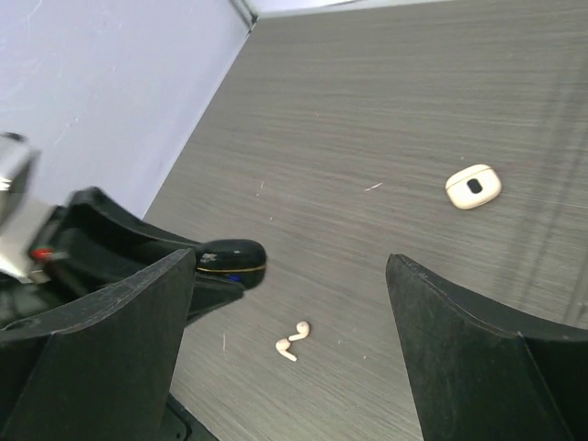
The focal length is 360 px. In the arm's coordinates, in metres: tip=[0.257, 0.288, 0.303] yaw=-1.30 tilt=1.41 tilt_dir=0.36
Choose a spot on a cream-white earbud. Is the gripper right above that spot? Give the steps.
Cream-white earbud: pixel (282, 344)
Going straight down, the gripper lands at: (427, 358)
Offset right in the image ≈ -0.165 m
Offset up in the image ≈ 0.026 m
Image right, in the arm's axes = (cos(yaw), sin(yaw)) = (cos(-1.30), sin(-1.30)) = (0.267, -0.964)
Image up, in the arm's axes = (-sin(yaw), cos(yaw)) = (0.964, 0.267)
Move = offset right × image right + offset up × image up = -0.165 × (0.267, -0.964) + 0.026 × (0.964, 0.267) = (-0.019, 0.166) m
Target = tip + move = (0.257, 0.288) + (-0.019, 0.166) = (0.238, 0.454) m
Distance to move = √((-0.019)² + 0.166²) = 0.167 m
Lined up (within 0.02 m)? 0.167 ≥ 0.02, so no
